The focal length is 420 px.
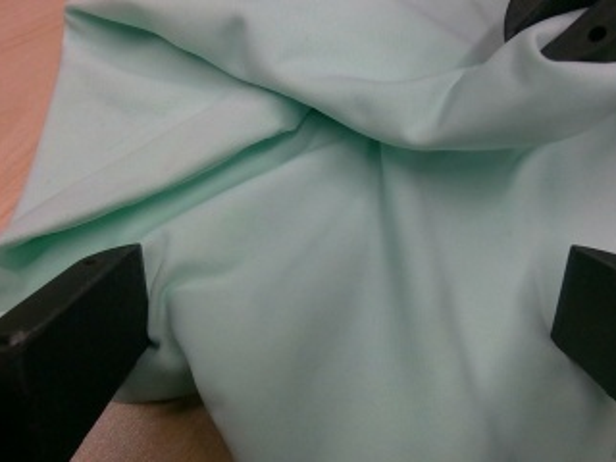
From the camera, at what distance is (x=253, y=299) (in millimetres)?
85

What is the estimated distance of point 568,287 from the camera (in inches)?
3.06

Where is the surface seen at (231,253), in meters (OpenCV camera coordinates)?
(-0.016, 0.005, 0.090)

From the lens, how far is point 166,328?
0.272ft

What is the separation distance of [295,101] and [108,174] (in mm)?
48

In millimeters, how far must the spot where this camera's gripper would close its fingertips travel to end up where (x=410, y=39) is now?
63

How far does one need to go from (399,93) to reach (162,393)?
0.078 m

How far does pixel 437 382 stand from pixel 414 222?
0.128 feet

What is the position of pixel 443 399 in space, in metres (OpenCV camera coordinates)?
(0.026, 0.032, 0.078)

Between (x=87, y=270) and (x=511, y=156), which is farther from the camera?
(x=511, y=156)

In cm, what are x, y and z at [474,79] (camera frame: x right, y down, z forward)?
(3.3, -3.0, 8.2)

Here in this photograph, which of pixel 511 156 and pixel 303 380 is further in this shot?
pixel 511 156

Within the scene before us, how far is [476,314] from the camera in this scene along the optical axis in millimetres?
93

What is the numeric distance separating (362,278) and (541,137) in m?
0.046

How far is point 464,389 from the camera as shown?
0.081 meters

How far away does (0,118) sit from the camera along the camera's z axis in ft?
0.415

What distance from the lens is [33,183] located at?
11.1 cm

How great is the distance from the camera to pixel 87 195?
0.093m

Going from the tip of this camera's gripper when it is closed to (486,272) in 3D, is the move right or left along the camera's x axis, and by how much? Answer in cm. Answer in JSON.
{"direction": "right", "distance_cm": 3.1}

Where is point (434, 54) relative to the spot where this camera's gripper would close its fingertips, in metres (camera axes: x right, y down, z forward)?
(0.024, -0.057, 0.003)

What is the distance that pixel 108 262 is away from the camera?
0.242 ft

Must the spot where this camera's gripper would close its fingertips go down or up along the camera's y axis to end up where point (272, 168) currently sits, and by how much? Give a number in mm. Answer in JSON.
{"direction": "up", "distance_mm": 23}

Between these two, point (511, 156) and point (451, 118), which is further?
point (511, 156)

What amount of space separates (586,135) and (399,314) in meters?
0.081

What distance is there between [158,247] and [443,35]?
0.330ft
